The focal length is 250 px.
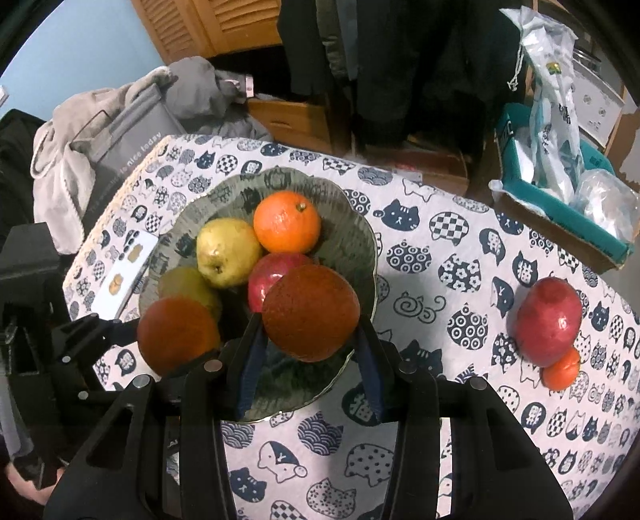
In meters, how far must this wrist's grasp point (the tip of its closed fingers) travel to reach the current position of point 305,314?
0.035

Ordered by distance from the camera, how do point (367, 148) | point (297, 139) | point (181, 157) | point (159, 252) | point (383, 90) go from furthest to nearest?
1. point (297, 139)
2. point (367, 148)
3. point (181, 157)
4. point (383, 90)
5. point (159, 252)

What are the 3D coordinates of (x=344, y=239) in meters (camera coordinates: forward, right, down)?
(0.240, 0.034, -0.019)

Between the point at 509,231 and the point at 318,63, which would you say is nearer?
the point at 509,231

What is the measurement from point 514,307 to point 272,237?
24.0cm

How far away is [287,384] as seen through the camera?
0.655 ft

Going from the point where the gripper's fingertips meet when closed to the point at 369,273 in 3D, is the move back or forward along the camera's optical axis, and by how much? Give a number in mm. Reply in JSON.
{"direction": "forward", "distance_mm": 55}

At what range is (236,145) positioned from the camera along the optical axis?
1.112ft

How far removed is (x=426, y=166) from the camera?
1.876 ft

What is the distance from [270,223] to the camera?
21.1cm

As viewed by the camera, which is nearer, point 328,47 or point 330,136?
point 328,47

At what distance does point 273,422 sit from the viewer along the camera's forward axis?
0.184 m

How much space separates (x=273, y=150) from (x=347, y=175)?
116mm

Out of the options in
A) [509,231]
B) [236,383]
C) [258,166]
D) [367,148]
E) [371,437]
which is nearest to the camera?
[236,383]

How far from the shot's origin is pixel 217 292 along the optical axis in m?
0.225

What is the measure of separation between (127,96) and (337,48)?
0.525m

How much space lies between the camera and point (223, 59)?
0.631 metres

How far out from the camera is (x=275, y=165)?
30.1cm

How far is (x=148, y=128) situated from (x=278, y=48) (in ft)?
1.468

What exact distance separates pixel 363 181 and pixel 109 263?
16.44 inches

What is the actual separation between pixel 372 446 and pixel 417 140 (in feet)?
2.427

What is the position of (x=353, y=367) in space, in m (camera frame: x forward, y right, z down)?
(0.186, 0.036, 0.088)

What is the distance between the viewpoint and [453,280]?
7.29 inches

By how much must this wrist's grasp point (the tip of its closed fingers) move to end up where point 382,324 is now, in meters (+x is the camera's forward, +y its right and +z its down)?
(0.067, 0.060, 0.018)

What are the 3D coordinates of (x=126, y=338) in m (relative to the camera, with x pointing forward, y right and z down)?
(0.149, -0.145, 0.063)

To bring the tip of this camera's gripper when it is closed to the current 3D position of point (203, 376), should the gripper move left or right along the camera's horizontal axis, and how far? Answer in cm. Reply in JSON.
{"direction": "left", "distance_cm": 3.6}

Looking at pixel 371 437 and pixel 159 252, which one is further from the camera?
pixel 159 252
